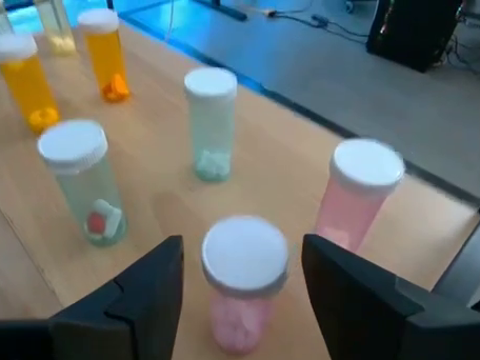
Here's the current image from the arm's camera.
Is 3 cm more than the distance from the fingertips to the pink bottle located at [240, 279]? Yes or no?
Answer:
yes
